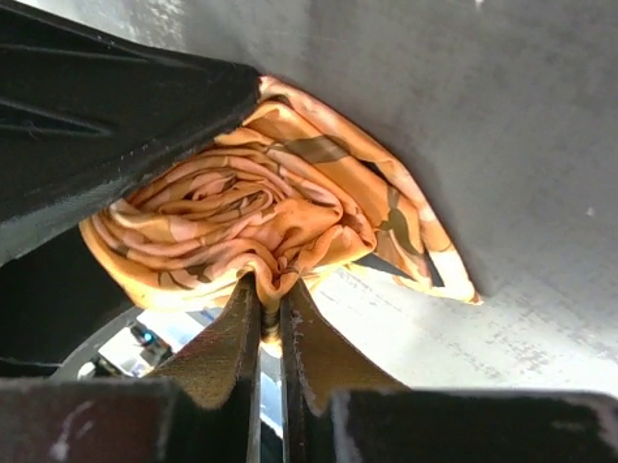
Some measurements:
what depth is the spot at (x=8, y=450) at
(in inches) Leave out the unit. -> 1.2
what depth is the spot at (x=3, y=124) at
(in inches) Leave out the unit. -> 3.9
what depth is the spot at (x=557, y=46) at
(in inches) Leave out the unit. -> 2.9
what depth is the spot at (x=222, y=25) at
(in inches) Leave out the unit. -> 4.6
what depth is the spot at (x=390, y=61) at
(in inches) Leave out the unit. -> 3.7
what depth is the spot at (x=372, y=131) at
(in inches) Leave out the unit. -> 4.4
